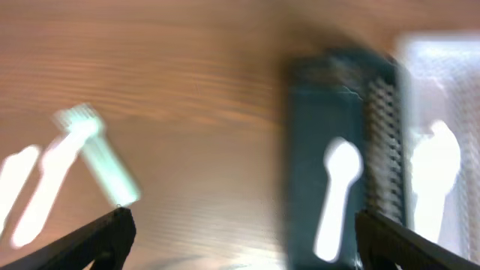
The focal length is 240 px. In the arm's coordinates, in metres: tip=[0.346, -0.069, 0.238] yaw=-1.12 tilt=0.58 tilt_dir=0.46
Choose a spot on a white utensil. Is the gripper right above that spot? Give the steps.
White utensil: pixel (436, 160)
Where the gripper would land: (242, 181)
Error right in the picture ≈ 0.270 m
Error up in the picture ≈ 0.032 m
Picture right, in the arm's axes = (cos(yaw), sin(yaw)) = (cos(-1.12), sin(-1.12)) = (0.436, -0.900)
Picture up, in the arm's axes = (-sin(yaw), cos(yaw)) = (0.900, 0.436)
Move = error right · picture right + error up · picture up = 0.270 · (0.436, -0.900) + 0.032 · (0.900, 0.436) = (0.147, -0.229) m
Target = tip + move = (0.346, -0.069) + (0.147, -0.229) = (0.493, -0.298) m
Length of the move = √(0.147² + (-0.229)²) = 0.272 m
Lined up (within 0.02 m)? 0.272 ≥ 0.02, so no
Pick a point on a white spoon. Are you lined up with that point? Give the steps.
White spoon: pixel (342, 158)
Where the gripper would land: (242, 181)
Error right in the picture ≈ 0.139 m
Error up in the picture ≈ 0.033 m
Picture right, in the arm's axes = (cos(yaw), sin(yaw)) = (cos(-1.12), sin(-1.12)) = (0.436, -0.900)
Picture up, in the arm's axes = (-sin(yaw), cos(yaw)) = (0.900, 0.436)
Move = error right · picture right + error up · picture up = 0.139 · (0.436, -0.900) + 0.033 · (0.900, 0.436) = (0.090, -0.111) m
Target = tip + move = (0.346, -0.069) + (0.090, -0.111) = (0.436, -0.180) m
Length of the move = √(0.090² + (-0.111)²) = 0.143 m
Lined up (within 0.02 m)? 0.143 ≥ 0.02, so no
